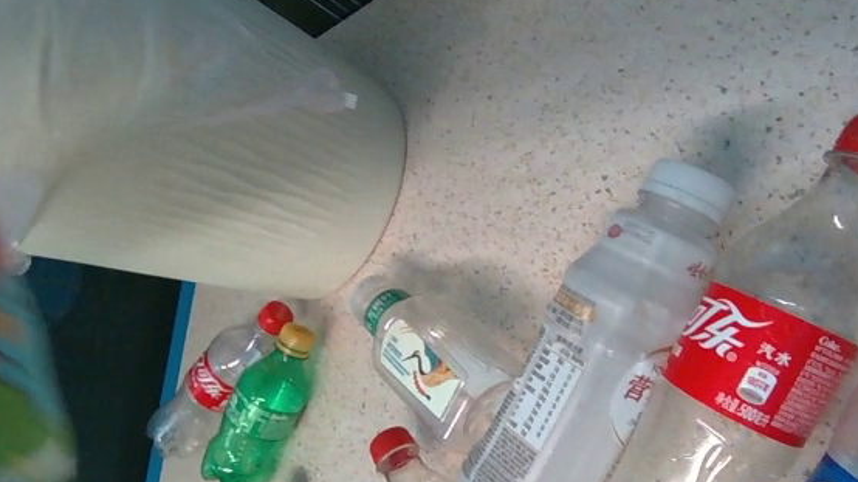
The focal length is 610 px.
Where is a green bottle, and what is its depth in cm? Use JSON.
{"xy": [271, 392], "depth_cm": 51.3}
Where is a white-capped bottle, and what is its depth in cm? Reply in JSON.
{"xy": [623, 304], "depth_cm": 26.9}
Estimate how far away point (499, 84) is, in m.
0.45
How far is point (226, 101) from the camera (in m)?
0.39
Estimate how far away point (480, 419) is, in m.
0.33
